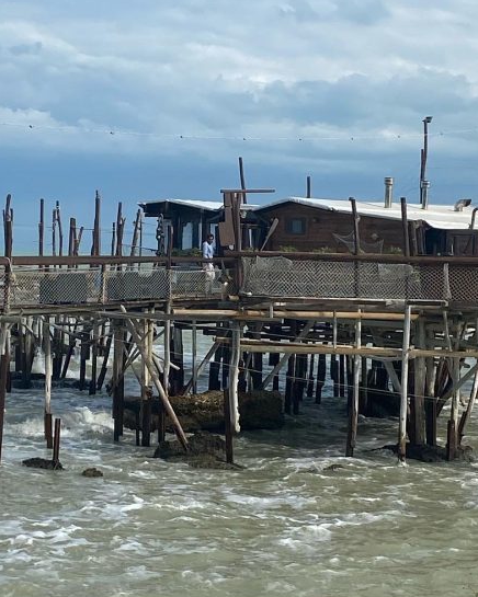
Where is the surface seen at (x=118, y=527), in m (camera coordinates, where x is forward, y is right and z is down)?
(22.57, -2.24, 4.28)

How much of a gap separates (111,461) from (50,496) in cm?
435

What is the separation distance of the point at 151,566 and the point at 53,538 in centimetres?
248

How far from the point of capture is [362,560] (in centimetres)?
2078

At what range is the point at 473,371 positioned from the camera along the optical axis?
29932 mm

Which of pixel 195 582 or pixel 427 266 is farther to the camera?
pixel 427 266

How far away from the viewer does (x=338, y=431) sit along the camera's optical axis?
35.5 meters

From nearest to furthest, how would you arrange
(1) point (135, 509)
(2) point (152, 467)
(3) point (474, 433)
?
(1) point (135, 509) < (2) point (152, 467) < (3) point (474, 433)

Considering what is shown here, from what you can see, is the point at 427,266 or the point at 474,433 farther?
the point at 474,433

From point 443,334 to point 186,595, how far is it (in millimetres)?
15053

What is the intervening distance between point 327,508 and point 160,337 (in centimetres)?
3786

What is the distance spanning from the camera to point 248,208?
1612 inches

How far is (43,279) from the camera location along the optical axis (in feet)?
101

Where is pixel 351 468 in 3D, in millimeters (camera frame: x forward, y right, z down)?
(29078, 2679, 4057)

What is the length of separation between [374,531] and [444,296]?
27.6 feet

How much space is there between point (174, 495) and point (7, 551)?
5587mm

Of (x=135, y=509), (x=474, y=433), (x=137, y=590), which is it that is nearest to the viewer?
(x=137, y=590)

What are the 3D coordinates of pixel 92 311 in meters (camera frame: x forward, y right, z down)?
(30.91, -3.73, 0.34)

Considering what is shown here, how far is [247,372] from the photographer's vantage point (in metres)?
41.6

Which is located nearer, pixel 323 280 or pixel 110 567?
pixel 110 567

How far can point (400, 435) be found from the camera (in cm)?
2930

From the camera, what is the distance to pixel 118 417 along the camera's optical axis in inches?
1268

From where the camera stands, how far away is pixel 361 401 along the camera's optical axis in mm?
39269
